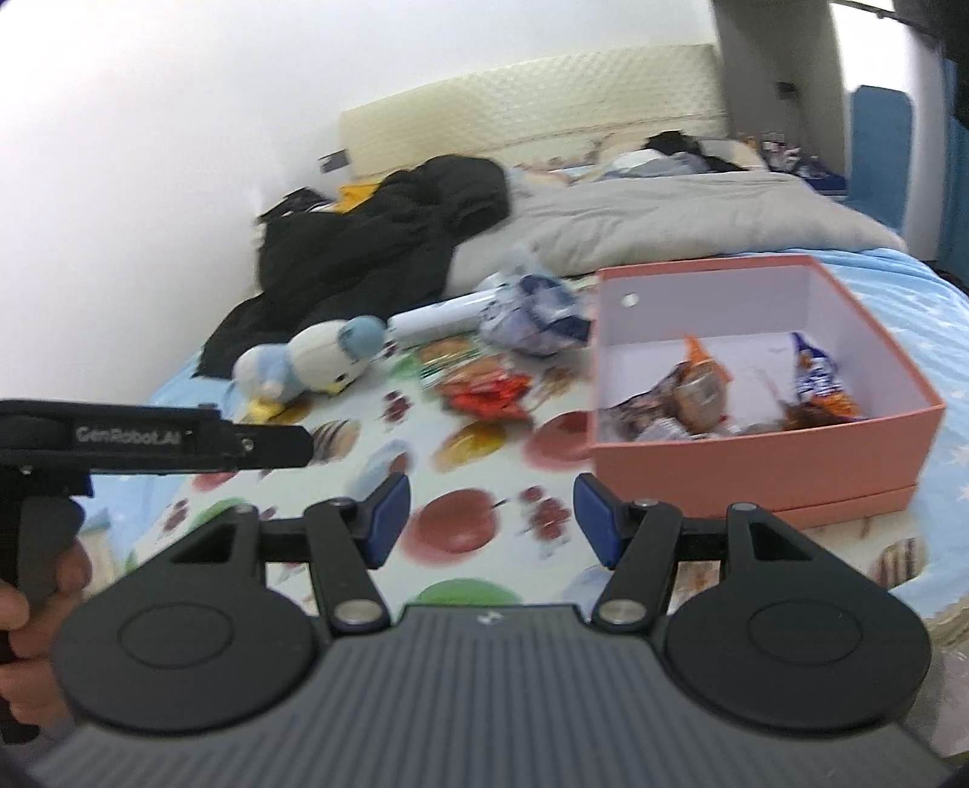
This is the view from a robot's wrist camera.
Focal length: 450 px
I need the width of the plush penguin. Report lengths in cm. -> roughly 10.0 cm
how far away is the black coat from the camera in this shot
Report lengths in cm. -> roughly 86.3 cm
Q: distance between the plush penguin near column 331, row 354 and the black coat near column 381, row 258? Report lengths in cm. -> roughly 30.0 cm
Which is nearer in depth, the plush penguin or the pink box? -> the pink box
